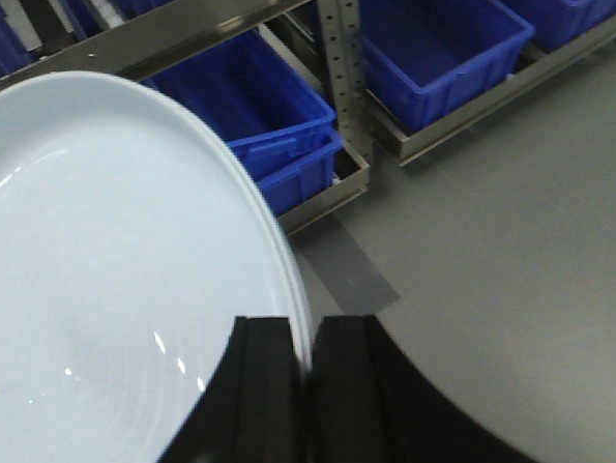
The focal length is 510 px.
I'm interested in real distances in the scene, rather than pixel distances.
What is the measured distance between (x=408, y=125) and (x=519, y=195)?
0.474m

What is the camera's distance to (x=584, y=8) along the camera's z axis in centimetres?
114.5

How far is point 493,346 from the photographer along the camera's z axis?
117.8 centimetres

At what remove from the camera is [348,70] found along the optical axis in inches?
40.04

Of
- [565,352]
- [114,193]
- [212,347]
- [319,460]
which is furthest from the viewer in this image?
[565,352]

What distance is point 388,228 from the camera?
1.473 metres

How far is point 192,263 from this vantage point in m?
0.194

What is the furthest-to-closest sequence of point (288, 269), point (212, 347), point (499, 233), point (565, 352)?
point (499, 233)
point (565, 352)
point (212, 347)
point (288, 269)

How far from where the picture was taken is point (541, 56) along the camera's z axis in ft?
4.086

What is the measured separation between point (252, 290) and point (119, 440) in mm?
95

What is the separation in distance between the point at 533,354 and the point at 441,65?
28.69 inches

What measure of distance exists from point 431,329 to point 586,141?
0.793 m

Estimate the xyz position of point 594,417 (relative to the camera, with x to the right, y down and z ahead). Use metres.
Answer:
(0.569, 0.370, 1.043)

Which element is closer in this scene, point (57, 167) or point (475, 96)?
point (57, 167)

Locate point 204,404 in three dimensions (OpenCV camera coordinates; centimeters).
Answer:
(-1.8, 2.9, 8.9)

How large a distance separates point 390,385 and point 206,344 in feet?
0.342

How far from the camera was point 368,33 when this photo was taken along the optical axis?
1.353m

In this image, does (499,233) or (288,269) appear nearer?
(288,269)

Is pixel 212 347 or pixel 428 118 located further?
pixel 428 118

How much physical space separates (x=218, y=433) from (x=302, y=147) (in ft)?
3.098

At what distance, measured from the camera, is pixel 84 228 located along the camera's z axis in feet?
0.700

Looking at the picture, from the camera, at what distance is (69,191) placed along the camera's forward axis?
216 millimetres

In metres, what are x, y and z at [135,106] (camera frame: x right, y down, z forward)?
(-0.062, -0.045, 0.182)
